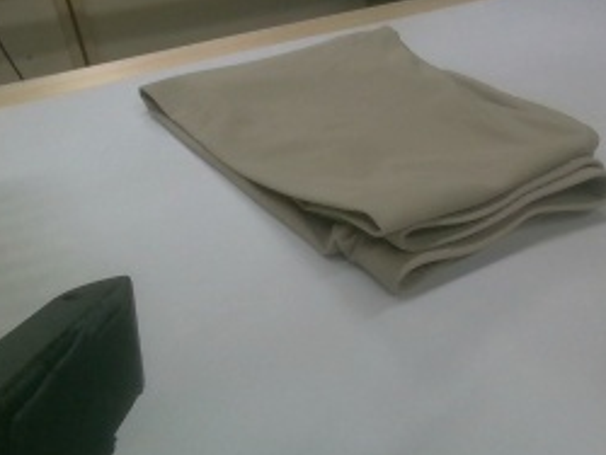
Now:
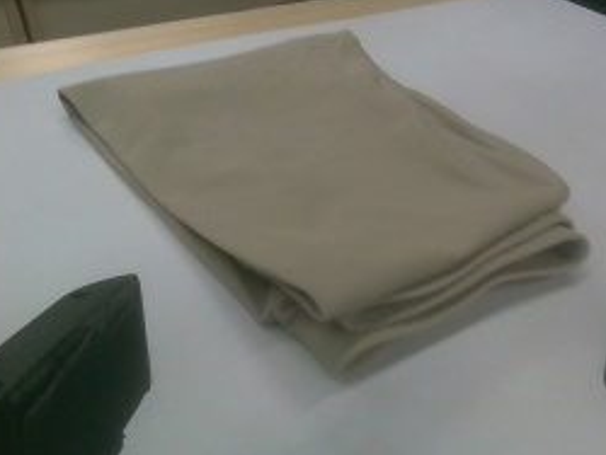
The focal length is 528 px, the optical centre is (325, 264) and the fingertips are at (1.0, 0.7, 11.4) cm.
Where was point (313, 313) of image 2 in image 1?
[372, 231]
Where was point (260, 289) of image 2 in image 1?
[323, 229]
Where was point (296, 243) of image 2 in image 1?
[353, 186]
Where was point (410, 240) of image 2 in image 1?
[453, 177]
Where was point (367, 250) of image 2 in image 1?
[415, 185]
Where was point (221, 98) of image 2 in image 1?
[279, 85]
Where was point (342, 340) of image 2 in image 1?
[398, 258]
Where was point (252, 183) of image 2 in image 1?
[310, 147]
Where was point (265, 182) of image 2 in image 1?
[321, 147]
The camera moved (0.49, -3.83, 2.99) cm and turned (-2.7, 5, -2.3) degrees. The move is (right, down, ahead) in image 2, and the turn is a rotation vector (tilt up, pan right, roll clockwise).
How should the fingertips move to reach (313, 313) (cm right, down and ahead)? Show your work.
Match in image 1: (372, 231)
Lens distortion: small
With the camera's turn undone = (372, 231) rotated by (2.7, -5, 2.3) degrees = (328, 207)
Parallax in y = 207 − 313 = -106 px
Pixels from centre = 207 − 264 = -57 px
Depth = (focal length × move down − pixels from centre × move ahead) ÷ parallax = (528 × (-3.83) − (-57) × 2.99) ÷ (-106) = (-2022.24 − (-170.43)) ÷ (-106) = -1851.81 ÷ (-106) = 17.5 cm
Right of the camera = (x − centre x) × depth ÷ focal length = (313 − 325) × 17.5 ÷ 528 = -0.4 cm
Down from the camera = (y − centre y) × depth ÷ focal length = (313 − 264) × 17.5 ÷ 528 = 1.6 cm
From the fingertips = (right, down, depth) − fingertips = (-0.4, 1.6, 17.5) − (1.0, 0.7, 11.4) = (-1.4, 0.9, 6.1) cm
Would the fingertips close on that exact spot? no
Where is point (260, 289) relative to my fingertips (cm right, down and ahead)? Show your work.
Match in image 1: (323, 229)
Lens distortion: small
With the camera's turn undone = (323, 229) rotated by (2.7, -5, 2.3) degrees = (279, 203)
Parallax in y = 203 − 289 = -86 px
Pixels from centre = 203 − 264 = -61 px
Depth = (focal length × move down − pixels from centre × move ahead) ÷ parallax = (528 × (-3.83) − (-61) × 2.99) ÷ (-86) = (-2022.24 − (-182.39)) ÷ (-86) = -1839.85 ÷ (-86) = 21.4 cm
Right of the camera = (x − centre x) × depth ÷ focal length = (260 − 325) × 21.4 ÷ 528 = -2.6 cm
Down from the camera = (y − centre y) × depth ÷ focal length = (289 − 264) × 21.4 ÷ 528 = 1.0 cm
From the fingertips = (right, down, depth) − fingertips = (-2.6, 1.0, 21.4) − (1.0, 0.7, 11.4) = (-3.6, 0.3, 10.0) cm
Would the fingertips close on that exact spot? no
